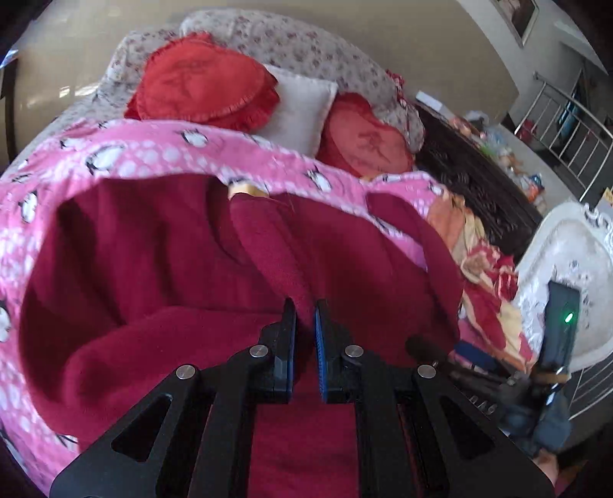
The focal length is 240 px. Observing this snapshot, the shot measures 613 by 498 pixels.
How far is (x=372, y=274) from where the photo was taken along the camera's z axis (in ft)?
0.811

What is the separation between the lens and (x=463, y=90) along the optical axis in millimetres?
1062

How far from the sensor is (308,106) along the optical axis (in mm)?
615

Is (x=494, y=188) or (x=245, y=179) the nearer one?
(x=245, y=179)

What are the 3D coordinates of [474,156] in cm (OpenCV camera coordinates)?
(81.8, -44.8, 83.9)

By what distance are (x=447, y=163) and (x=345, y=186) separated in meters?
0.990

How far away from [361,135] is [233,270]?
28.65 inches

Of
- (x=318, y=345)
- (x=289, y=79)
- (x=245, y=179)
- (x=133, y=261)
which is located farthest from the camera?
(x=289, y=79)

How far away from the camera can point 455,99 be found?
3.655 ft

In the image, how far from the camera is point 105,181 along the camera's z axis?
0.499ft

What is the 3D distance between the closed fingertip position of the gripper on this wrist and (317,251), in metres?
0.109

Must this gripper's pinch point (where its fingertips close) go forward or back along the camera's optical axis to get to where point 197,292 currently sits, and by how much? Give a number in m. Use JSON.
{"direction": "forward", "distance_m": 0.050}

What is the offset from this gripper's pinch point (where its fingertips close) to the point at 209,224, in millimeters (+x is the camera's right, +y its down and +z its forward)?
(-86, -59, 75)

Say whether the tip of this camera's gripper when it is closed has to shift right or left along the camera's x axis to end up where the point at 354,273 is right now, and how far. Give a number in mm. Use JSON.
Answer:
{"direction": "right", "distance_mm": 53}

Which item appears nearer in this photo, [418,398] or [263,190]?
[418,398]

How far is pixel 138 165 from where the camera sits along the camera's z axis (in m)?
0.199

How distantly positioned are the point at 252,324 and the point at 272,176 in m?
0.201

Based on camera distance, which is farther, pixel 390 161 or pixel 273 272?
pixel 390 161

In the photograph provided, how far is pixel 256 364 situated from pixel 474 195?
119.9 centimetres

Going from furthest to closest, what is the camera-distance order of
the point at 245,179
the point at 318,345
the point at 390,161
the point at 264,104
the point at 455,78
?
1. the point at 455,78
2. the point at 390,161
3. the point at 264,104
4. the point at 245,179
5. the point at 318,345

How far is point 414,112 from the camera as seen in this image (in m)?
0.893

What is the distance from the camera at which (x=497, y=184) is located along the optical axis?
75.4 centimetres

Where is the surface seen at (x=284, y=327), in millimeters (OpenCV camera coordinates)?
(-8, 30, 90)

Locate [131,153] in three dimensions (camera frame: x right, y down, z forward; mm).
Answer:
(-196, -111, 200)

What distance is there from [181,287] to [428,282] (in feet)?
0.996

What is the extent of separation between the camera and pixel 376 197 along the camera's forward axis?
1.195 feet

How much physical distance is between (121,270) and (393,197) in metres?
0.378
